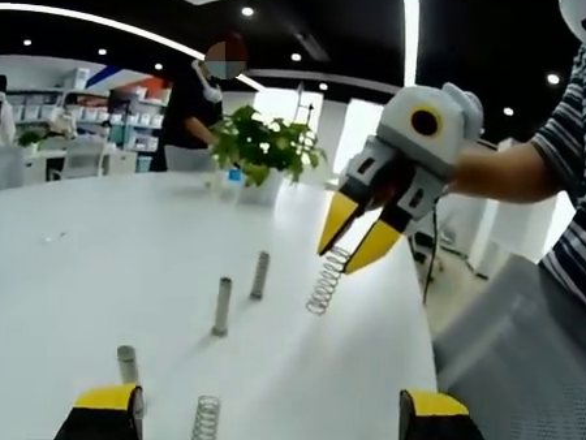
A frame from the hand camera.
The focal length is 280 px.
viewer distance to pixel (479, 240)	3.94 m
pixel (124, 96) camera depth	3.02 m
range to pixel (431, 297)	2.56 m
